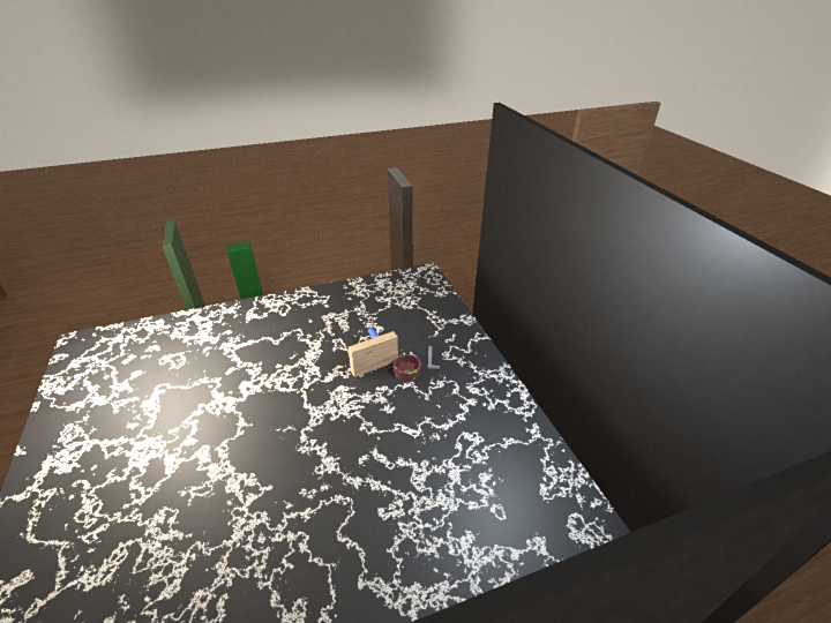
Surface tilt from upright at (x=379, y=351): 0 degrees
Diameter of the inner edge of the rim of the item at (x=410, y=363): 60 mm
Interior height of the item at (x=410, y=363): 23 mm
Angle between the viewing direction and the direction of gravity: 52 degrees
